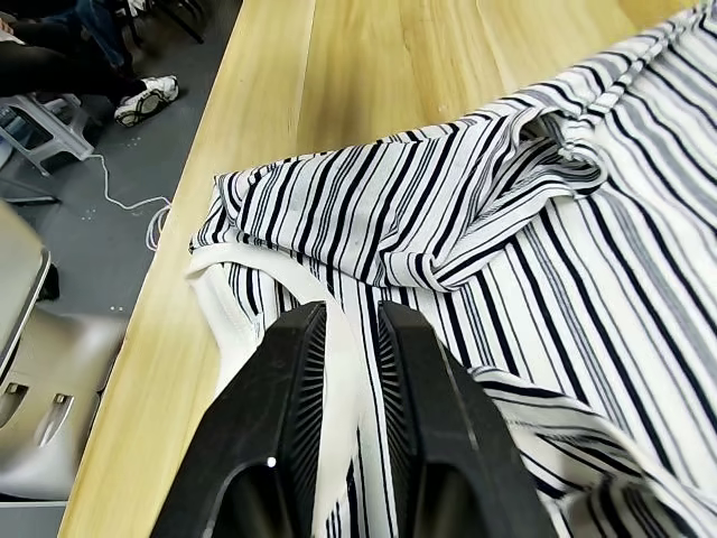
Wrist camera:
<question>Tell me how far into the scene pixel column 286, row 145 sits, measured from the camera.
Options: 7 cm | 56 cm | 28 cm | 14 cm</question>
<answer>28 cm</answer>
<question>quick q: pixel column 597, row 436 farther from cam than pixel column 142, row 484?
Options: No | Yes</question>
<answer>No</answer>
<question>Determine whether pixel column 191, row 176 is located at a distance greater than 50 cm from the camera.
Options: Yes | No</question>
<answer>No</answer>
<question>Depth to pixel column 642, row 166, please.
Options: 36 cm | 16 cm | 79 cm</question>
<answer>16 cm</answer>
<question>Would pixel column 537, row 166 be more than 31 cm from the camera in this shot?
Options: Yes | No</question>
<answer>No</answer>
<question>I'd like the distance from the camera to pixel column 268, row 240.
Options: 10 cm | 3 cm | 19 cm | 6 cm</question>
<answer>19 cm</answer>
